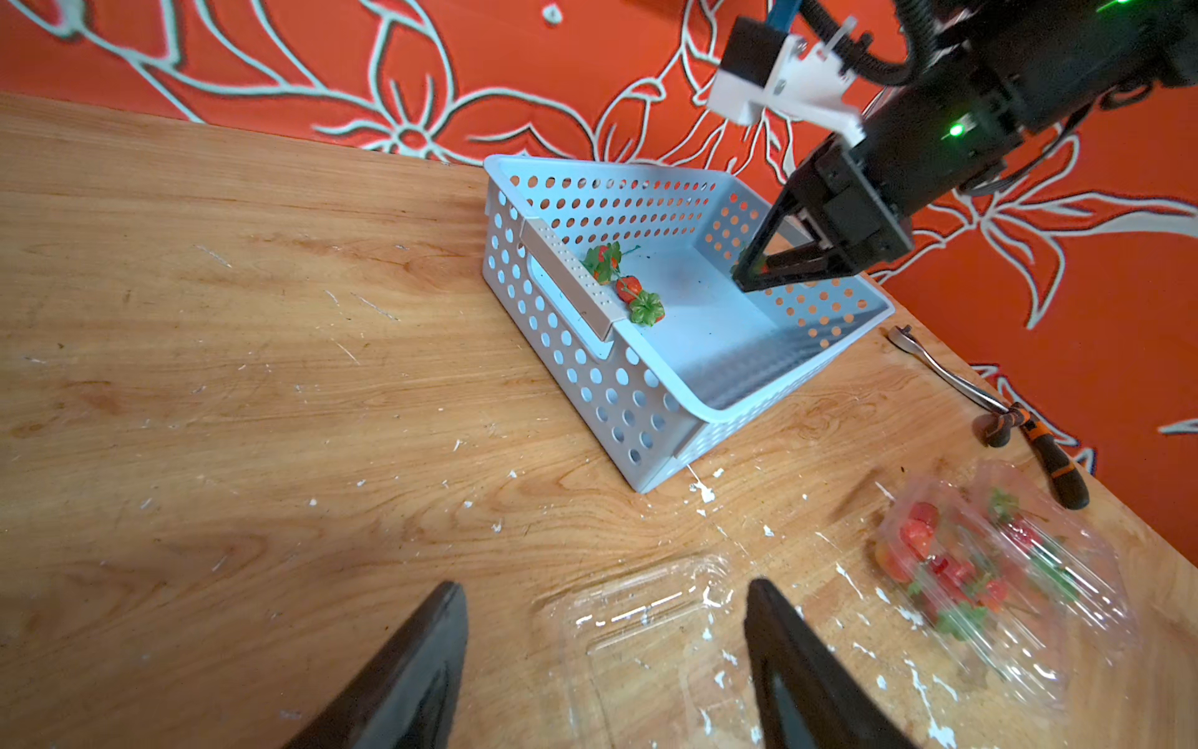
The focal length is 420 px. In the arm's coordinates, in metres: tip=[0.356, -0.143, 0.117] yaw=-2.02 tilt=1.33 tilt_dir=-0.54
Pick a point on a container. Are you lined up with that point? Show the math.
Container: at (667, 386)
Spot straight below the gripper: (513, 706)
Gap right in the image ≈ 0.035 m
Gap up in the image ≈ 0.093 m
Image right, in the arm's axes = (cos(yaw), sin(yaw)) = (cos(-2.02), sin(-2.02)) = (-0.434, -0.901)
Image up, in the arm's axes = (-sin(yaw), cos(yaw)) = (0.901, -0.434)
Move = gap right × image right + gap up × image up = 0.035 × (-0.434, -0.901) + 0.093 × (0.901, -0.434) = (0.069, -0.072) m
Target = tip + move = (0.356, -0.143) + (0.069, -0.072) = (0.425, -0.215) m
Distance to move = √(0.069² + (-0.072)²) = 0.100 m
Lined up (within 0.02 m)? 0.100 ≥ 0.02, so no
